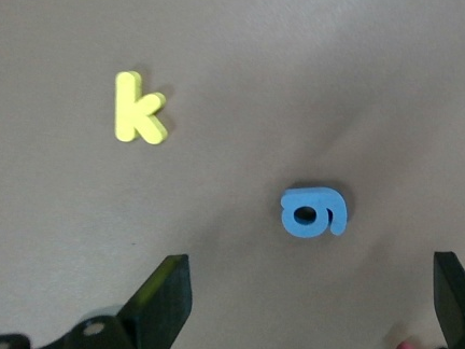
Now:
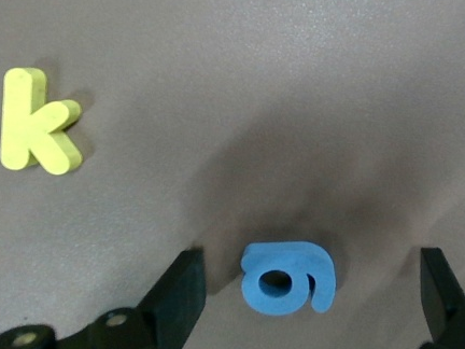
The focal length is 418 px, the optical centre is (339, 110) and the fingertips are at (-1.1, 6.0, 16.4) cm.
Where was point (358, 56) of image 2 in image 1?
[358, 55]
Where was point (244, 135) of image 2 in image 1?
[279, 113]
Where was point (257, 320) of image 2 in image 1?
[293, 242]
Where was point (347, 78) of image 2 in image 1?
[350, 70]
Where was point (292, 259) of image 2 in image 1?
[316, 199]
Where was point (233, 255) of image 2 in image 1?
[274, 197]
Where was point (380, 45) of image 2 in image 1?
[373, 46]
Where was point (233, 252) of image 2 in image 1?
[274, 195]
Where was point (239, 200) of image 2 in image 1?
[277, 159]
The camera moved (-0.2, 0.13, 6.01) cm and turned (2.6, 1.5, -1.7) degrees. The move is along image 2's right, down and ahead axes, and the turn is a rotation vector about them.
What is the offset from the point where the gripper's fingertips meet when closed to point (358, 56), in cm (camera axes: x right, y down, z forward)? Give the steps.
In image 1: (358, 55)
Lens distortion: small
Corrected for the turn = (358, 55) rotated by (-2.6, -1.5, 1.7) degrees = (348, 75)
Parallax in y = 75 − 56 = 19 px
Pixels from centre = 75 − 110 = -35 px
Depth = (focal length × move down − pixels from centre × move ahead) ÷ parallax = (418 × 0.13 − (-35) × 6.01) ÷ 19 = (54.34 − (-210.35)) ÷ 19 = 264.69 ÷ 19 = 13.9 cm
Right of the camera = (x − centre x) × depth ÷ focal length = (358 − 339) × 13.9 ÷ 418 = 0.6 cm
Down from the camera = (y − centre y) × depth ÷ focal length = (56 − 110) × 13.9 ÷ 418 = -1.8 cm
From the fingertips = (right, down, depth) − fingertips = (0.6, -1.8, 13.9) − (-1.1, 6.0, 16.4) = (1.7, -7.8, -2.5) cm
Between the fingers? no
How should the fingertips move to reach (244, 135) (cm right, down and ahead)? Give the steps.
In image 1: (279, 113)
Lens distortion: small
Corrected for the turn = (279, 113) rotated by (-2.6, -1.5, 1.7) degrees = (267, 130)
Parallax in x = 267 − 244 = 23 px
Pixels from centre = 267 − 339 = -72 px
Depth = (focal length × move right − pixels from centre × move ahead) ÷ parallax = (418 × (-0.2) − (-72) × 6.01) ÷ 23 = (-83.6 − (-432.72)) ÷ 23 = 349.12 ÷ 23 = 15.2 cm
Right of the camera = (x − centre x) × depth ÷ focal length = (244 − 339) × 15.2 ÷ 418 = -3.5 cm
Down from the camera = (y − centre y) × depth ÷ focal length = (135 − 110) × 15.2 ÷ 418 = 0.9 cm
From the fingertips = (right, down, depth) − fingertips = (-3.5, 0.9, 15.2) − (-1.1, 6.0, 16.4) = (-2.4, -5.1, -1.2) cm
Between the fingers? no
